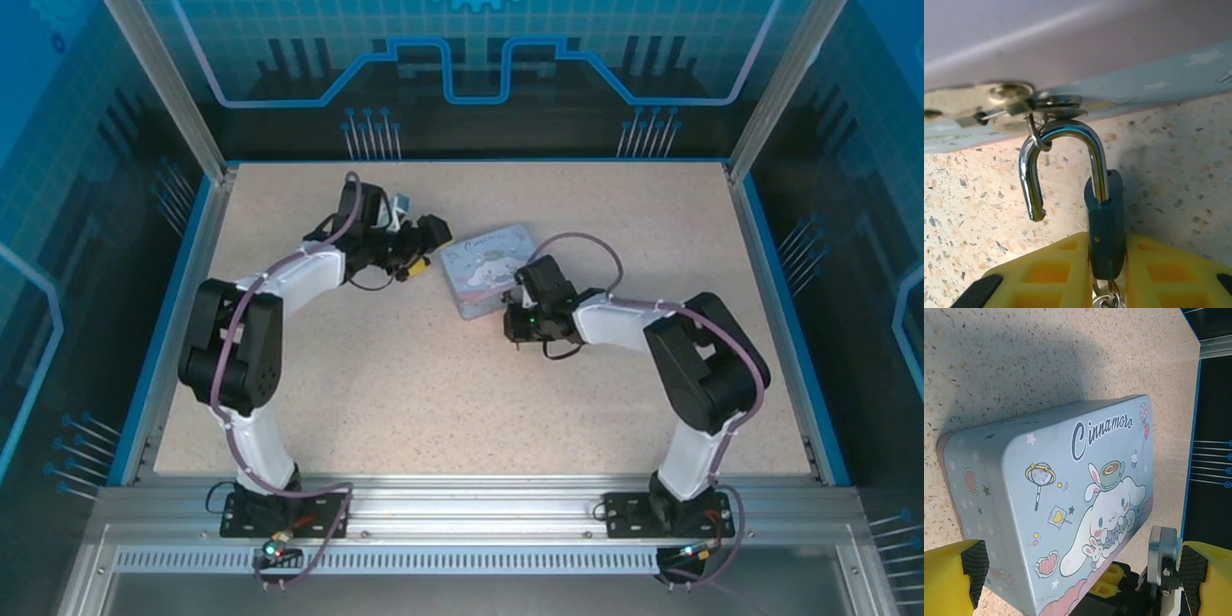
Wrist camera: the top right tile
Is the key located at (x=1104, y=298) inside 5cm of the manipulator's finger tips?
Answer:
yes
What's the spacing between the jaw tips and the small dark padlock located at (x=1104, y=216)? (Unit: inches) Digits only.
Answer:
0.8
